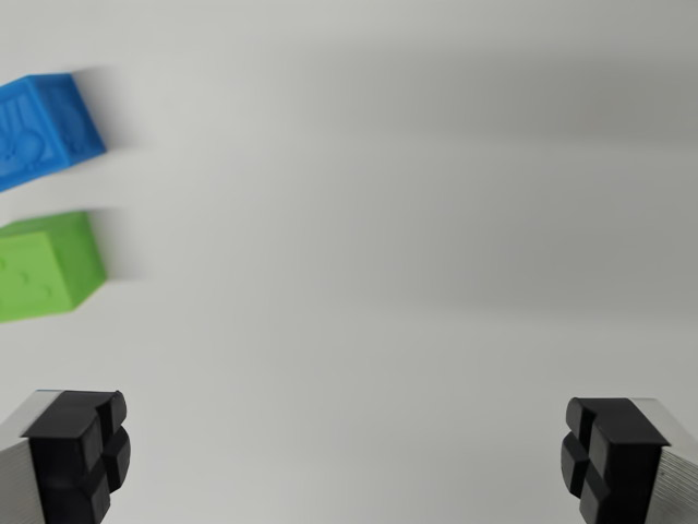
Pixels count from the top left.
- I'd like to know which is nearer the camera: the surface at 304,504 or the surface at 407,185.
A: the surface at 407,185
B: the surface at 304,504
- A: the surface at 407,185
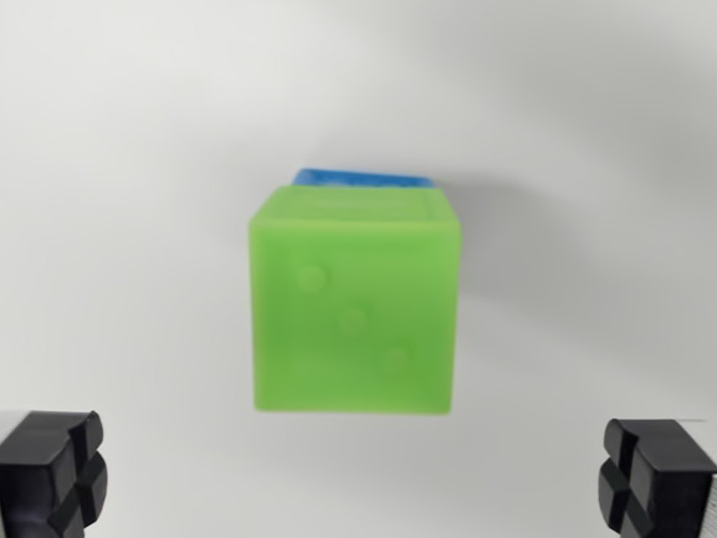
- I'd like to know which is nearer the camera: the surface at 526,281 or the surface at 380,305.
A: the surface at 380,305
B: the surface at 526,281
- A: the surface at 380,305
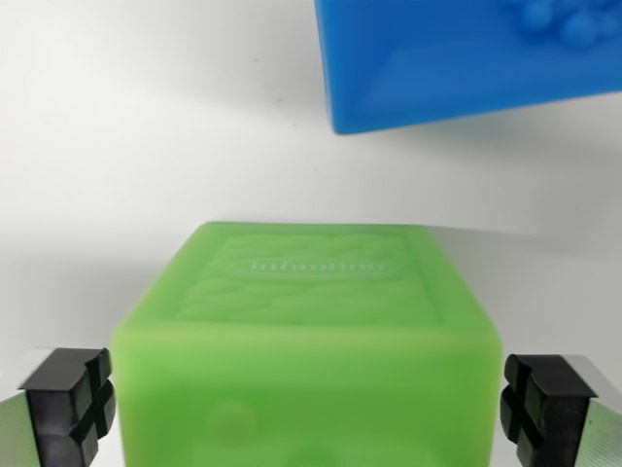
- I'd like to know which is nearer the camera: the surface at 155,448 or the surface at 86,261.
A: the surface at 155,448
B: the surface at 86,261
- A: the surface at 155,448
